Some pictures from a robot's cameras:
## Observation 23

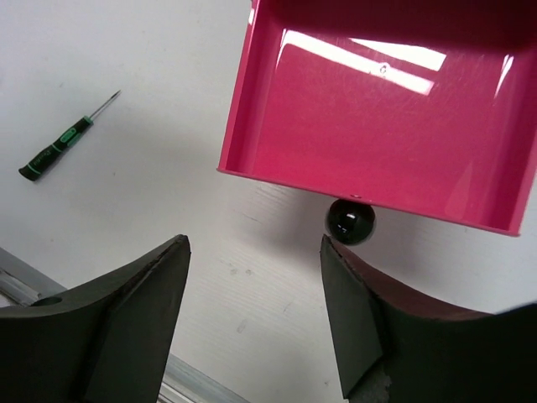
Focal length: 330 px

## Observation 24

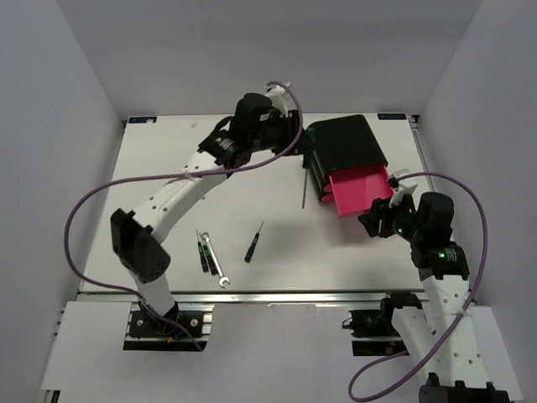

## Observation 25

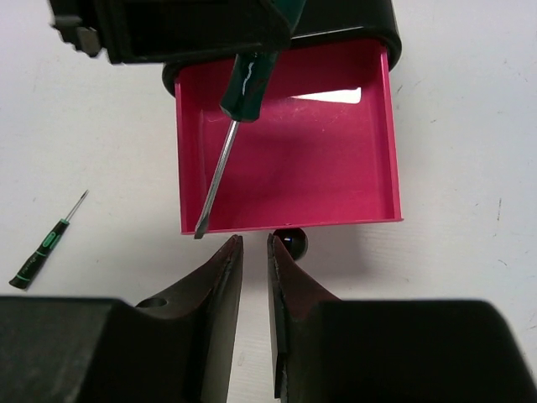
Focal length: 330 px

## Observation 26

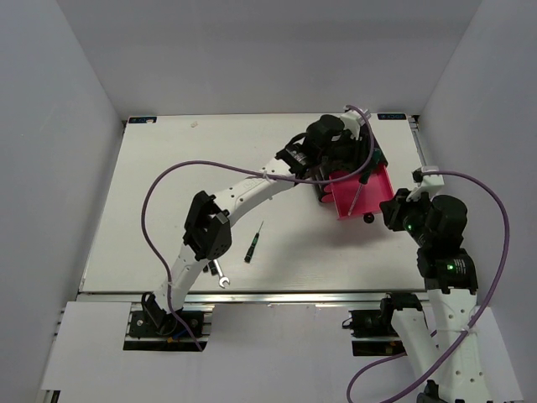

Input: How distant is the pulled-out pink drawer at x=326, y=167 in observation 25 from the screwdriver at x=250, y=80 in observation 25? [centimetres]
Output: ~11.3 cm
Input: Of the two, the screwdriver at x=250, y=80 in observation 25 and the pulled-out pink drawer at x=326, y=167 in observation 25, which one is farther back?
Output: The pulled-out pink drawer
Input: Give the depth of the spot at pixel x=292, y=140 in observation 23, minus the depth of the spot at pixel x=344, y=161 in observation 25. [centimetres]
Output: -4.7 cm
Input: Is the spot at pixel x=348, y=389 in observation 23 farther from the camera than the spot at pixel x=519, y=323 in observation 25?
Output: No
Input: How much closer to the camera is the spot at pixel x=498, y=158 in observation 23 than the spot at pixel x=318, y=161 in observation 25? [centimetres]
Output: 8.1 cm
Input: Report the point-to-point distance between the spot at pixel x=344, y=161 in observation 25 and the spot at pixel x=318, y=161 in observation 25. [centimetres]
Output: ~2.1 cm
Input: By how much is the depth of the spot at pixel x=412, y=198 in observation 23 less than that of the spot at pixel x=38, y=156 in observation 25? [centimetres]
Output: 27.2 cm
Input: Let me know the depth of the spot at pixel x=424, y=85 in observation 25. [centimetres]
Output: ~40.9 cm
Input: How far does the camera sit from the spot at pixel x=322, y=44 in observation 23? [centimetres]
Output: ~21.7 cm
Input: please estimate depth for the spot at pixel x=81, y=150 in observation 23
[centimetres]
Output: ~38.3 cm
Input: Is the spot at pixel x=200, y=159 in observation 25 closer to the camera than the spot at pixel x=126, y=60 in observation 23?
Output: Yes
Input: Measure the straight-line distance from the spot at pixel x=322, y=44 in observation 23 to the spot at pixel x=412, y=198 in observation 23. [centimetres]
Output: ~11.7 cm
